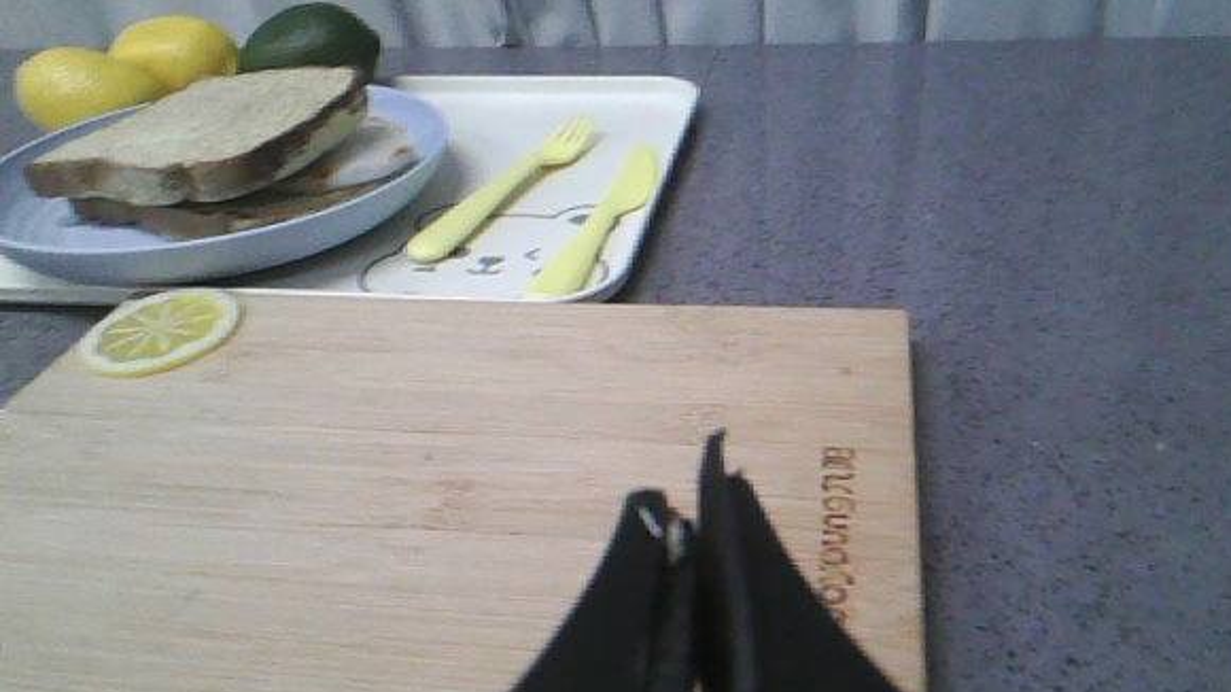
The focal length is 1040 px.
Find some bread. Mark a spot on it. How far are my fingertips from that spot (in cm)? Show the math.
Where the fingertips would meet: at (693, 564), depth ≈ 11.7 cm
Bread: at (219, 139), depth ≈ 47.9 cm
Ahead = object depth - fingertip depth = 47.9 - 11.7 = 36.2 cm
Right of the fingertips ≈ -21.5 cm
Down from the fingertips ≈ -9.7 cm
Distance = √(ahead² + right² + down²) = √(36.2² + (-21.5)² + (-9.7)²) = 43.2 cm
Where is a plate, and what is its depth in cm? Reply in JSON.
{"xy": [45, 238], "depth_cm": 49.5}
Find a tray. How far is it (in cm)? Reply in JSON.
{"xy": [497, 117], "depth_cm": 63.9}
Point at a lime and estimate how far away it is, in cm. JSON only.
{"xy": [308, 32], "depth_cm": 62.2}
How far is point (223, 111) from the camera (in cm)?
50.8
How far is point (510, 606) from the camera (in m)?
0.289
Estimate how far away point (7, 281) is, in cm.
48.2
